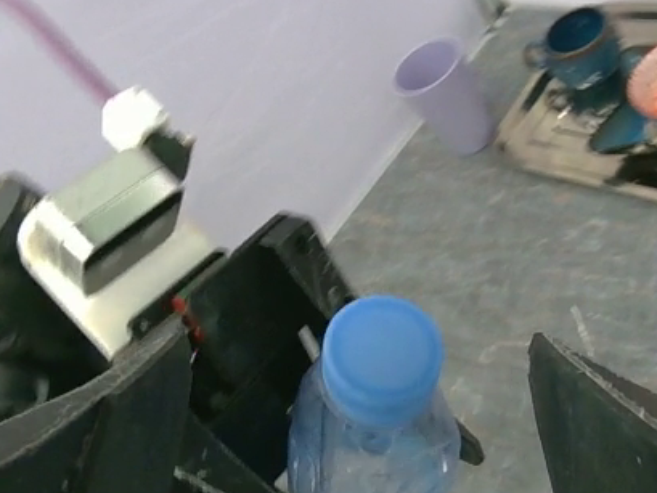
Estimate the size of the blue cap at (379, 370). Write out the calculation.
Physical size: about 3.5 cm
Endpoints: (369, 424), (395, 297)
Size in pixels = sqrt((395 - 369)^2 + (424 - 297)^2) = 130 px
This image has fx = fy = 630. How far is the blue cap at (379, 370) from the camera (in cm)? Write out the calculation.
Depth = focal length * physical size / size in pixels = 630 * 3.5 / 130 = 17.0 cm
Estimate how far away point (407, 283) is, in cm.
72.7
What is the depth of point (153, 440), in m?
0.123
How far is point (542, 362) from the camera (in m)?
0.140
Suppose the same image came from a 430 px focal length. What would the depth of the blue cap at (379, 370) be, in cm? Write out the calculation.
Depth = focal length * physical size / size in pixels = 430 * 3.5 / 130 = 11.6 cm
